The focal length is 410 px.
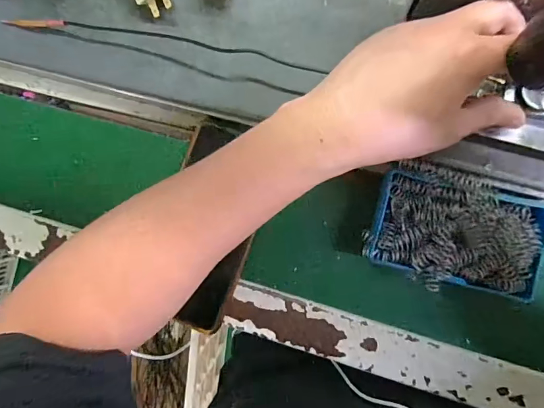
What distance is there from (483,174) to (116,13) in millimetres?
305

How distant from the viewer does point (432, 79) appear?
20.7 cm

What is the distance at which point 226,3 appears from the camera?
0.31 metres

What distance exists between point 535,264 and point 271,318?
0.20 m

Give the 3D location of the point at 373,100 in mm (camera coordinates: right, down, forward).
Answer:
(52, -54, 209)

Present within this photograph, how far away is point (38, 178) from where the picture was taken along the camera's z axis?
37.0 cm

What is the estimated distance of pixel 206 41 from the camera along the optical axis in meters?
0.31

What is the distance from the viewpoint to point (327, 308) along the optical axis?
34.2cm

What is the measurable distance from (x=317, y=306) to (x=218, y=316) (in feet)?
0.27

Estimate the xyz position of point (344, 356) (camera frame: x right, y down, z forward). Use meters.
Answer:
(0.057, 0.121, 0.340)

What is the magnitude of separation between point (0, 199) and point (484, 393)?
1.452 feet

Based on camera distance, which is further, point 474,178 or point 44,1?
point 44,1

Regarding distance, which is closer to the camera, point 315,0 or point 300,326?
point 315,0

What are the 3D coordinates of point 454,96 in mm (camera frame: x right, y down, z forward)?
(96, -57, 217)

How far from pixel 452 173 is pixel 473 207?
1.07 inches

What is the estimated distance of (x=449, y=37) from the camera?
0.681ft

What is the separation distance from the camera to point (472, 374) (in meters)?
0.33

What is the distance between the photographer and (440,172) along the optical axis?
294 mm

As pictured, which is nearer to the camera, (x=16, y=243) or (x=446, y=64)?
(x=446, y=64)

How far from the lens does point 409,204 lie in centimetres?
29.7

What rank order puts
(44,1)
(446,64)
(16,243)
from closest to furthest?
(446,64) < (44,1) < (16,243)

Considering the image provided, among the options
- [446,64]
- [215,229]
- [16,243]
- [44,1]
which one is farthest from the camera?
[16,243]

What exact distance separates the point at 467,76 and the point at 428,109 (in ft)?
0.09
